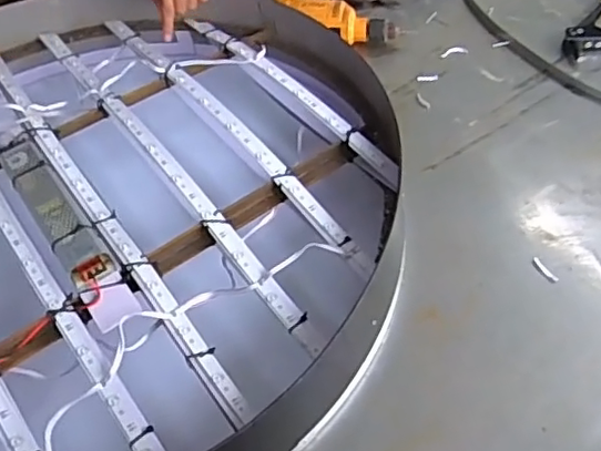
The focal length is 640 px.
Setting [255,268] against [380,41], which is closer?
[255,268]

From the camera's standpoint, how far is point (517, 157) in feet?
3.512

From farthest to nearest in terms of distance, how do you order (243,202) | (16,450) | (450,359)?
(243,202) → (450,359) → (16,450)

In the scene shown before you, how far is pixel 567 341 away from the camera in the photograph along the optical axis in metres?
0.810

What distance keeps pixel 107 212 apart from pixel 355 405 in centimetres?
43.0

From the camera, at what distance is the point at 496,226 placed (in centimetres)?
95.8

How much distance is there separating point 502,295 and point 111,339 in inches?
20.39

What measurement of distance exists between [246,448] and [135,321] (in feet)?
0.663

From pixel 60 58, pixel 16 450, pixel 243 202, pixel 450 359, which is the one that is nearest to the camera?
pixel 16 450

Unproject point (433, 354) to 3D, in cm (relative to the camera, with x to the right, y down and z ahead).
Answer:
(17.6, 16.8, 81.8)

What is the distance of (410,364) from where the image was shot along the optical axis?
31.75 inches

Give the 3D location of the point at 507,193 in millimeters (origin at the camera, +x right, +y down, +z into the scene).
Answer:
(339, -53, 1005)

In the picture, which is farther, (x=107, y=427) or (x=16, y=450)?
(x=107, y=427)

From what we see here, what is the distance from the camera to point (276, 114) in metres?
1.061

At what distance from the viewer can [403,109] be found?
1.124 metres

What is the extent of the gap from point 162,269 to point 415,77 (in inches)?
25.13

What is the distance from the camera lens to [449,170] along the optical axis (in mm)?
1014

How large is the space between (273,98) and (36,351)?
1.677 ft

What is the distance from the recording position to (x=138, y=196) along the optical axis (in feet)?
3.542

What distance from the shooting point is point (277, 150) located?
3.527 ft

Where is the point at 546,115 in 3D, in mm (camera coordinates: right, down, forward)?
(443, -197, 1101)

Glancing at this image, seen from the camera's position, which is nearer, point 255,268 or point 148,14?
point 255,268

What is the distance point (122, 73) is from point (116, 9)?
0.192 metres
